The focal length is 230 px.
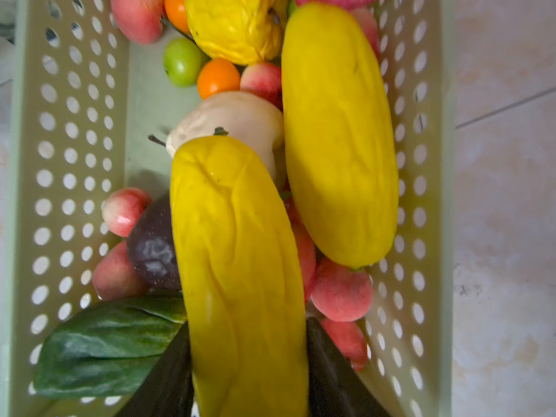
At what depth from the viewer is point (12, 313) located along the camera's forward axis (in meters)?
0.102

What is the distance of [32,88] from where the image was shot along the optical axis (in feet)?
0.337

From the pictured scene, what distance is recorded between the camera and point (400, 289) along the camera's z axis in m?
0.142

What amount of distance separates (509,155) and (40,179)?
322 millimetres

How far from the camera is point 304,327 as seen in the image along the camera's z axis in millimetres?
85

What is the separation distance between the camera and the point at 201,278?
7.0 centimetres

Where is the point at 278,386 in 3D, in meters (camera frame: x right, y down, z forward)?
(0.000, 0.049, 0.072)

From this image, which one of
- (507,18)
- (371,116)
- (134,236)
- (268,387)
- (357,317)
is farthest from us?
(507,18)

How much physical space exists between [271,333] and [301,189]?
62 mm

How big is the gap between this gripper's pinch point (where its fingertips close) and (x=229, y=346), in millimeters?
28

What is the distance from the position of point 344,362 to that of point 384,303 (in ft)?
0.317

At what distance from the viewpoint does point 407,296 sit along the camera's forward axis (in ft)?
0.450

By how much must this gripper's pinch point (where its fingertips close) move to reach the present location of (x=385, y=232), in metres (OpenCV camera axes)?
(0.063, -0.036, 0.023)

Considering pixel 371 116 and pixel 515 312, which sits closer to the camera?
pixel 371 116

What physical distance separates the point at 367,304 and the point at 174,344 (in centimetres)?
12.6

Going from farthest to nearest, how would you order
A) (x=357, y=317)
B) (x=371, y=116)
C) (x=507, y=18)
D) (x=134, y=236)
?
(x=507, y=18) > (x=357, y=317) > (x=134, y=236) > (x=371, y=116)

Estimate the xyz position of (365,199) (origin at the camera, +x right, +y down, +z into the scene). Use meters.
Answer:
(0.038, -0.004, 0.108)

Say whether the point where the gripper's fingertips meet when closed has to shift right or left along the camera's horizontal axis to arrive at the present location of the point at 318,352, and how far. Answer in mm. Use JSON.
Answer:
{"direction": "right", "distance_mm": 25}

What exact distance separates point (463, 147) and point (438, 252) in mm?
128

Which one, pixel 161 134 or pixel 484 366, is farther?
pixel 484 366

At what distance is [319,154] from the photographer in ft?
0.347

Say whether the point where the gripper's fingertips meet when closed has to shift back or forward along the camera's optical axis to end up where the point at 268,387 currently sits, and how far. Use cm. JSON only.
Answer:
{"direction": "back", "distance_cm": 2.5}

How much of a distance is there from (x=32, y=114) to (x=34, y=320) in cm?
10.3

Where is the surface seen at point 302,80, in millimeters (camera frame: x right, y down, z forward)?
(11, -56, 108)

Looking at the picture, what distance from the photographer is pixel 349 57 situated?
0.336 feet

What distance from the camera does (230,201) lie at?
0.076m

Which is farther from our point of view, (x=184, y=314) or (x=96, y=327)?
(x=184, y=314)
